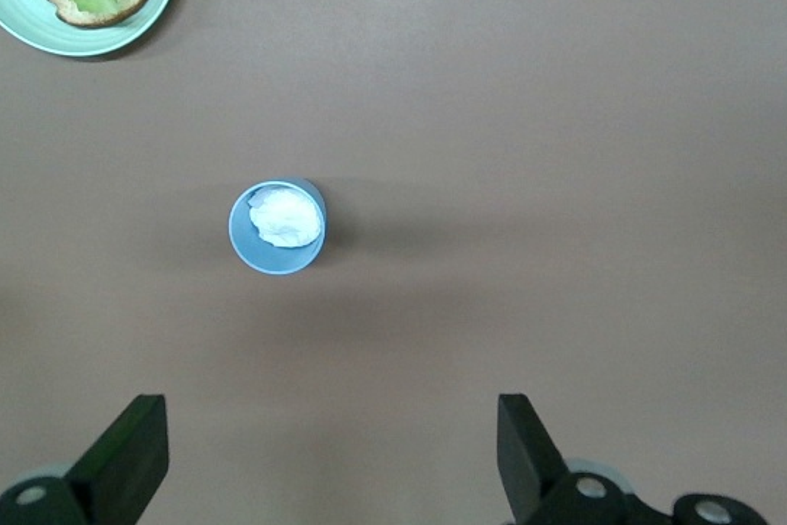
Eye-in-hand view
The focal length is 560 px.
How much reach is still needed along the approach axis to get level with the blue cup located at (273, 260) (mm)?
About 330 mm.

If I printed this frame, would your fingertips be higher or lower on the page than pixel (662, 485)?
Higher.

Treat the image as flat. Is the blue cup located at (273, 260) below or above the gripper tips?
Above.

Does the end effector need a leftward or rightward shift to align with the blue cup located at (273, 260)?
Left.

